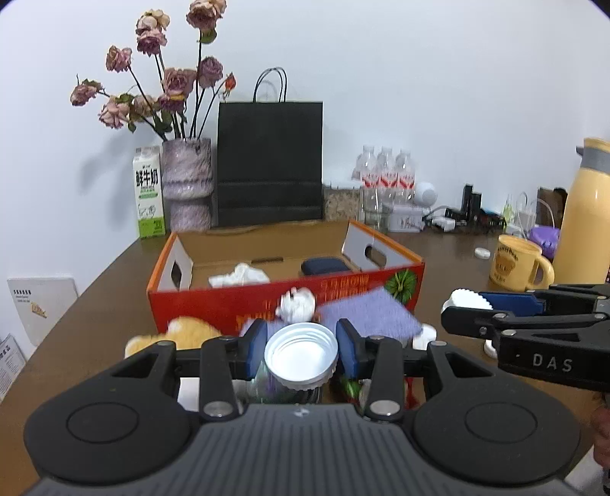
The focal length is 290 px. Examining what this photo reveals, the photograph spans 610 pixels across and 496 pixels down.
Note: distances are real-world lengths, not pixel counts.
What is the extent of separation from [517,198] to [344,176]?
797 millimetres

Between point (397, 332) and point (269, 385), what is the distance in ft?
0.338

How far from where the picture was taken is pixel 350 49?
66.4 centimetres

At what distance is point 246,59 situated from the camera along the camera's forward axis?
636mm

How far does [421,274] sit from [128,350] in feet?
1.101

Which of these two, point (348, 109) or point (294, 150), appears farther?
point (348, 109)

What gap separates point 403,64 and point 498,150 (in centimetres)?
49.7

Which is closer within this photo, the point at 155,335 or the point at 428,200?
the point at 155,335

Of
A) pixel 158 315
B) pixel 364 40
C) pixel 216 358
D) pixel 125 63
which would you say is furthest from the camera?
pixel 364 40

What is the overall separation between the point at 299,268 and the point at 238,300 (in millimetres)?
217

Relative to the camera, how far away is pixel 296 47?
2.111 feet

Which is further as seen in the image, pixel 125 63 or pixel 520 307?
pixel 125 63

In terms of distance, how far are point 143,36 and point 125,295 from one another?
0.487 m

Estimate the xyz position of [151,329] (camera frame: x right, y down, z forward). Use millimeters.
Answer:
(-190, 92, 312)

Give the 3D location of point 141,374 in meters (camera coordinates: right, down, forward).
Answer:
(-0.054, 0.040, 0.079)

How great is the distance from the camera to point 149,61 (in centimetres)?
58.0

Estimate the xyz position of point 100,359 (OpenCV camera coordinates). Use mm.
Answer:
(-228, 117, 245)

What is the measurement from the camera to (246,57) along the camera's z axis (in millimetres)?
634

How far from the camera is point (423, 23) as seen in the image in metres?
0.647

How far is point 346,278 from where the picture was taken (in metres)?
0.308

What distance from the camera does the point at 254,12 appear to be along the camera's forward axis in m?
0.580

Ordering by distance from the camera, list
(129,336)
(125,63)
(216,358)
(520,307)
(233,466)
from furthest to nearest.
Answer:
(125,63) → (129,336) → (520,307) → (216,358) → (233,466)

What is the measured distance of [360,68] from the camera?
69.0 centimetres
